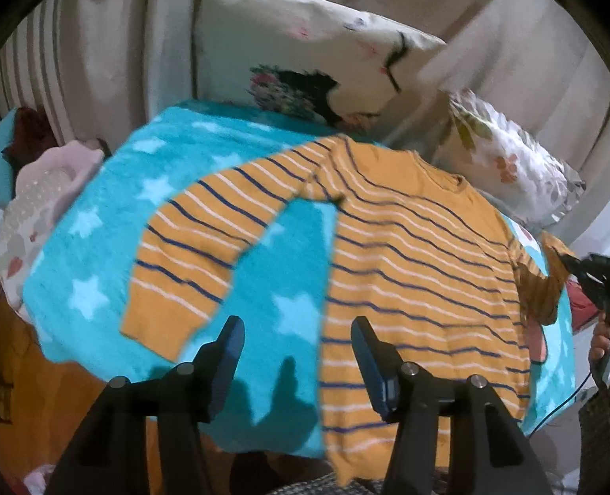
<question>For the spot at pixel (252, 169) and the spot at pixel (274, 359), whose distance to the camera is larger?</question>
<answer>the spot at pixel (252, 169)</answer>
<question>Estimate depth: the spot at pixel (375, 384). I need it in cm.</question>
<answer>7.5cm</answer>
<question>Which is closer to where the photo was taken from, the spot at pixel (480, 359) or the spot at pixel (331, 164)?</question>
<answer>the spot at pixel (480, 359)</answer>
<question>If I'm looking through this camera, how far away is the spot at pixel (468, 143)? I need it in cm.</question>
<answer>37.6cm</answer>
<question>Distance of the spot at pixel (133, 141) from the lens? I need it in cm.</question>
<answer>30.2cm</answer>
